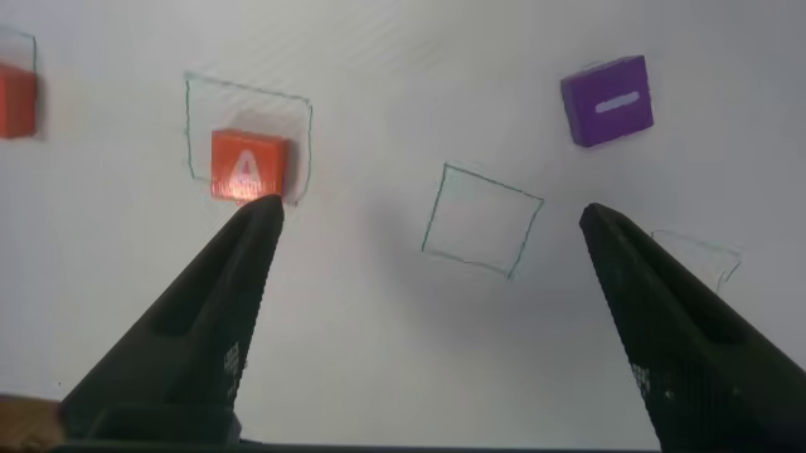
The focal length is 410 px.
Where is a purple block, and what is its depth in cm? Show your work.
Location: (606, 92)
Endpoints: (568, 114), (648, 89)
Size in the image = √((648 − 568)² + (114 − 89)²) = 84 px
Actual size ≈ 3.3 cm
Distance = focal length × actual size / size in the image = 410 × 3.3 / 84 = 16.1 cm
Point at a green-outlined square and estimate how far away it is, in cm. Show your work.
Location: (462, 213)
Endpoints: (433, 207), (528, 238)
Size in the image = √((528 − 433)² + (238 − 207)²) = 100 px
Actual size ≈ 5.1 cm
Distance = focal length × actual size / size in the image = 410 × 5.1 / 100 = 20.9 cm
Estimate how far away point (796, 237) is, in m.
0.204
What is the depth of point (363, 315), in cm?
22.2
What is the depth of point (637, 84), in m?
0.165
